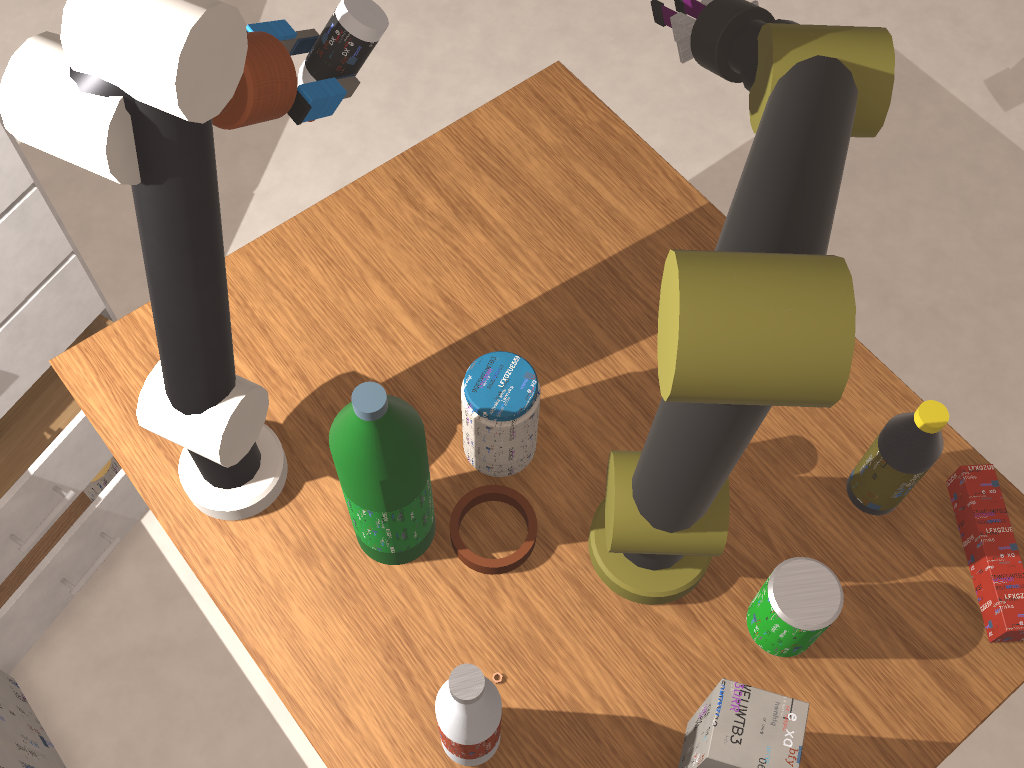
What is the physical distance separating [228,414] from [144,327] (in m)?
0.344

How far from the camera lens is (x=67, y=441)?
1732 millimetres

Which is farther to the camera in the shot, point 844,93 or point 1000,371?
point 1000,371

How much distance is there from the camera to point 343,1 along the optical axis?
3.329 ft

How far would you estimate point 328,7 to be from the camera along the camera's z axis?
260.2 cm

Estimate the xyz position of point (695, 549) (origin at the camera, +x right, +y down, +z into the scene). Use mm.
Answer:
(178, 160, 1082)

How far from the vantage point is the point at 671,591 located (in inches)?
45.82

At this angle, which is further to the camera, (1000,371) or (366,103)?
(366,103)

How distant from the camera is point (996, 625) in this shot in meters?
1.161

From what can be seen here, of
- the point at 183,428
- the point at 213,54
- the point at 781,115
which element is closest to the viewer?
the point at 213,54

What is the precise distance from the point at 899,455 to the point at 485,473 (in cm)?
43.9

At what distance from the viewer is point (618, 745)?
1.123 metres

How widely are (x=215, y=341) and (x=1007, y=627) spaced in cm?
83.5

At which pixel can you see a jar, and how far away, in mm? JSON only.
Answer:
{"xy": [500, 413], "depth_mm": 1124}

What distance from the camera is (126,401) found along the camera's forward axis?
129.4 cm

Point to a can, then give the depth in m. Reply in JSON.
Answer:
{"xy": [794, 606], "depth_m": 1.081}

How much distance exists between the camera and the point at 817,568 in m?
1.099

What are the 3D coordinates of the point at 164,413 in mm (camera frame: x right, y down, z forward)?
(-334, 28, 1073)

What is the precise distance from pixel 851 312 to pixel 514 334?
0.686 meters
